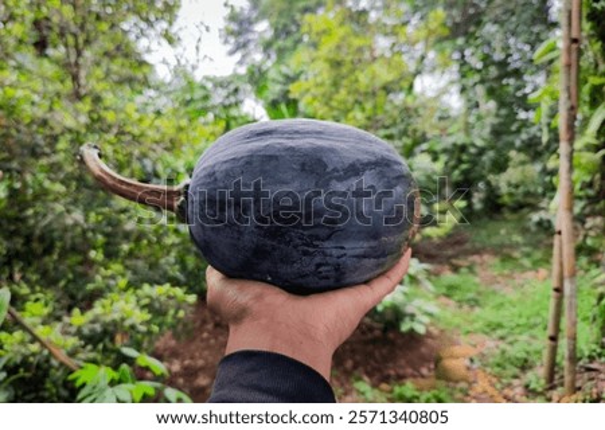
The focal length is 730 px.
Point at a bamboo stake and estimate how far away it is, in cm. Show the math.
Location: (554, 307)
Edge pixels: (550, 386), (558, 214)
Apparent size = sqrt((558 - 550)^2 + (386 - 214)^2) = 172 px
True size: about 50.0 cm
Depth = focal length * true size / apparent size = 730 * 50.0 / 172 = 212.2 cm
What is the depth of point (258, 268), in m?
1.23
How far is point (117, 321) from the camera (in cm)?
188.1
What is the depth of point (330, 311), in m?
1.25
